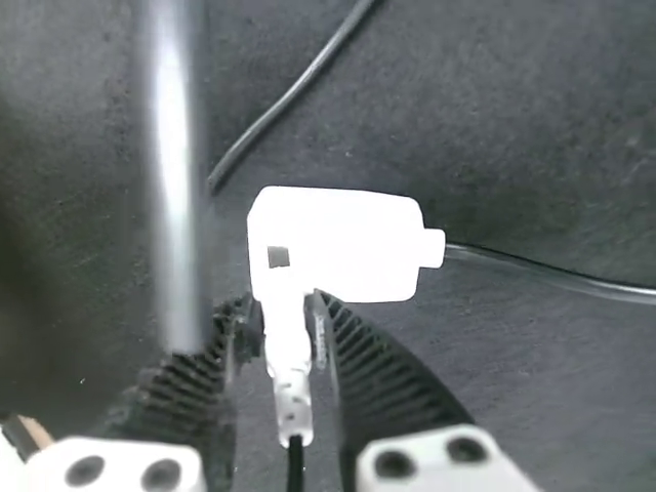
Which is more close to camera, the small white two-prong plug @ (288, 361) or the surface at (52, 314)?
The small white two-prong plug @ (288, 361).

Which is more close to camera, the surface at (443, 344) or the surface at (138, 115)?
The surface at (138, 115).

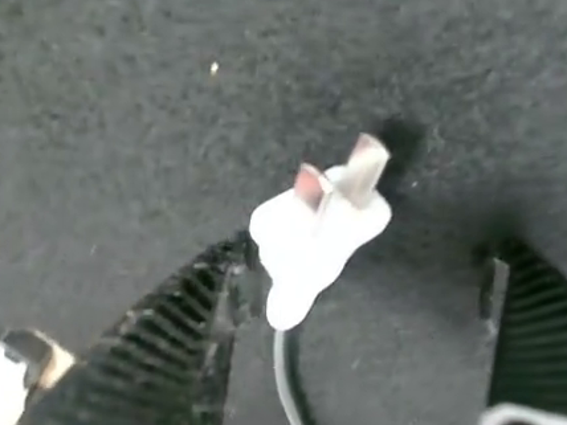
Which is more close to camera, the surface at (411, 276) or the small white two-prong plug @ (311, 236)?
The small white two-prong plug @ (311, 236).

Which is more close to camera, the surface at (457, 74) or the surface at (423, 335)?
The surface at (457, 74).

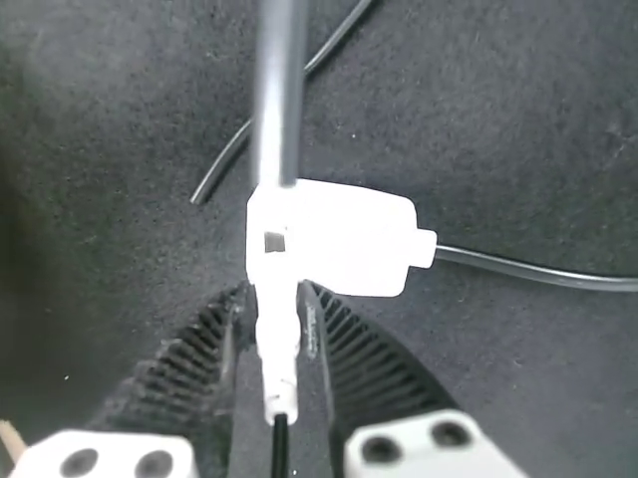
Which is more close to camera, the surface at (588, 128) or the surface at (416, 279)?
The surface at (588, 128).

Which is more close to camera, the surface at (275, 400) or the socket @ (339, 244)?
The surface at (275, 400).

